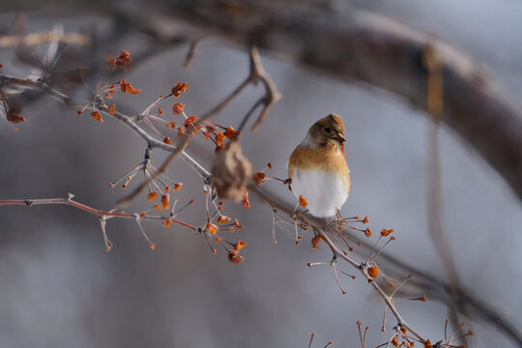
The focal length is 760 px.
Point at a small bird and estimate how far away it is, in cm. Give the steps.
Position in the image: (321, 167)
Edges: (319, 217), (323, 117)
Apparent span = √((323 − 319)² + (217 − 117)²) = 100 px
Actual span ≈ 10.5 cm
Depth = focal length × actual span / apparent span = 760 × 10.5 / 100 = 79.8 cm
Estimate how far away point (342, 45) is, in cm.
70.2
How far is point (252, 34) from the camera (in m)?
0.71
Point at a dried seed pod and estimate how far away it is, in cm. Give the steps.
Position in the image: (231, 172)
Edges: (231, 141), (232, 198)
Apparent span = √((232 − 231)² + (198 − 141)²) = 57 px
Actual span ≈ 4.5 cm
Depth = focal length × actual span / apparent span = 760 × 4.5 / 57 = 60.0 cm
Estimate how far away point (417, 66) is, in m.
0.69
